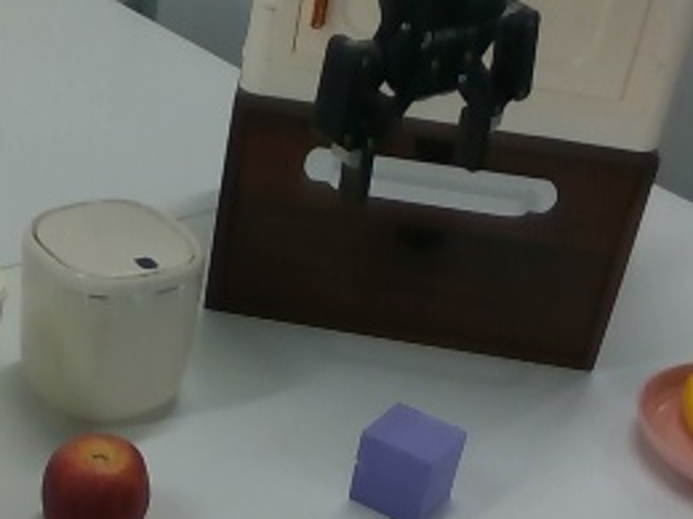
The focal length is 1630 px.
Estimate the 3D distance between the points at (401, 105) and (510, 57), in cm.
9.3
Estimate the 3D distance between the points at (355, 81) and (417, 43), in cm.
4.5
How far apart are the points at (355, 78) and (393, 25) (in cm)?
3.8
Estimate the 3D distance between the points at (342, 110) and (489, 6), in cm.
9.9
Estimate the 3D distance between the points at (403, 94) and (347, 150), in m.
0.048
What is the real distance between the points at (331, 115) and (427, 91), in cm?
6.0
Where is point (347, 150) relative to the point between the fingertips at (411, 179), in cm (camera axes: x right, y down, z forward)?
-4.6, -1.2, -4.2
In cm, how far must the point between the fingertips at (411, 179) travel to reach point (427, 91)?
6.8
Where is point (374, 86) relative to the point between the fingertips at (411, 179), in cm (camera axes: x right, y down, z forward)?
-3.0, -5.0, -4.3
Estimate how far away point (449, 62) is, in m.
0.961
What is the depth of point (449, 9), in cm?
91.1
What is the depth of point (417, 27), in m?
0.933
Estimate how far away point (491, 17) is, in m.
0.922
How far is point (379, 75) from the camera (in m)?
0.971
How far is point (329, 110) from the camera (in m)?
0.960
